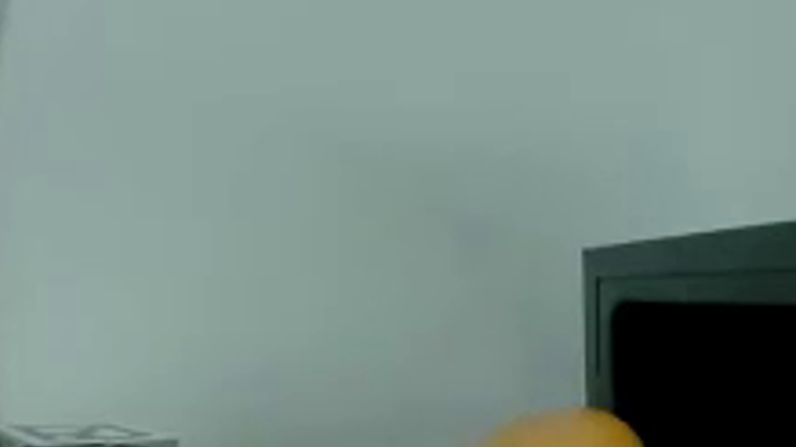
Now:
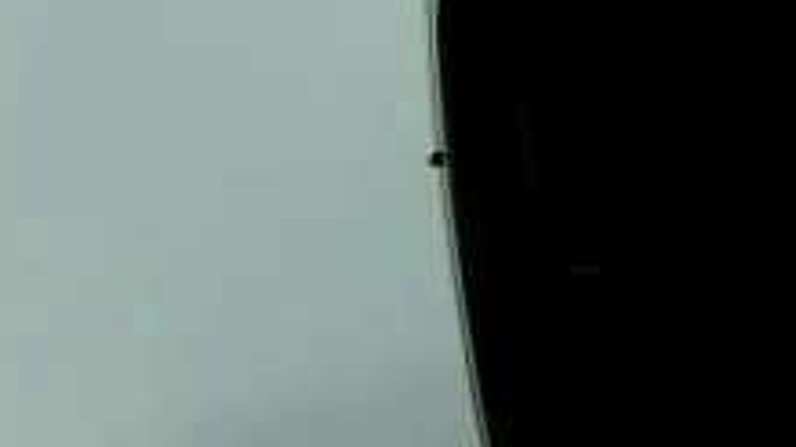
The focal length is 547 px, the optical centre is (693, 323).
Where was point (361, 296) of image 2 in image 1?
[444, 437]
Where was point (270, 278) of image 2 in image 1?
[365, 418]
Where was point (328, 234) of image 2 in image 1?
[420, 382]
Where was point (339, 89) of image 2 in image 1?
[438, 248]
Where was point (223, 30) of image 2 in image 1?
[331, 180]
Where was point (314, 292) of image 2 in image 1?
[403, 433]
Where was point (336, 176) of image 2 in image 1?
[430, 329]
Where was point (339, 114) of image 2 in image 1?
[437, 272]
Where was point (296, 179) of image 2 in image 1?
[394, 331]
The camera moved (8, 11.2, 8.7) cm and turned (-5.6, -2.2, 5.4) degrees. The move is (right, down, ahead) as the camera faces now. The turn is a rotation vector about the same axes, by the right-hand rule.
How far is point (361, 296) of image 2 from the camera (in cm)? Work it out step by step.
Match in image 1: (444, 437)
Lens distortion: too large to triangulate
Estimated depth ≈ 46.0 cm
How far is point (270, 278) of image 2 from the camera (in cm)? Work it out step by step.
Match in image 1: (365, 418)
Lens distortion: too large to triangulate
Estimated depth ≈ 41.1 cm
